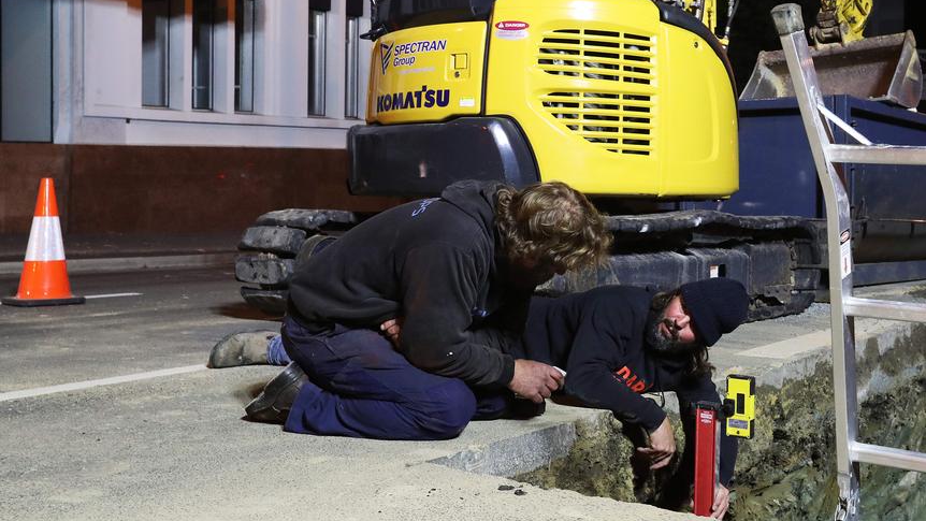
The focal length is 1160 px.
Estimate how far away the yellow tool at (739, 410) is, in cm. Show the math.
Opposite edges: (740, 374), (738, 437)
Real size across the view ~ 23.2 cm
Apparent size = sqrt((740 - 738)**2 + (437 - 374)**2) = 63 px
Distance = focal length * real size / apparent size = 1160 * 23.2 / 63 = 427.2 cm
